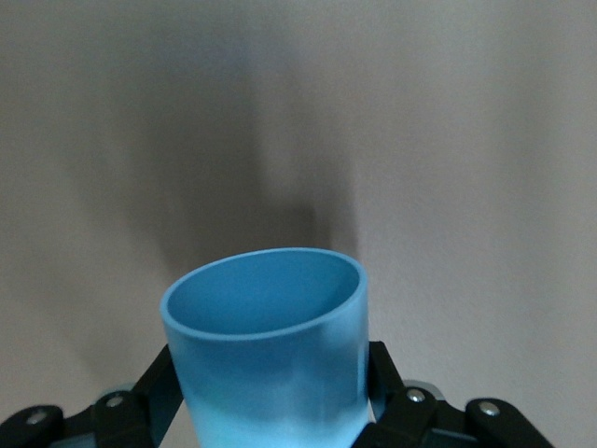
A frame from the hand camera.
1. Of the two, the point at [332, 427] and the point at [446, 348], which one is farther back?
the point at [446, 348]
2. Point to the cup.
[270, 355]
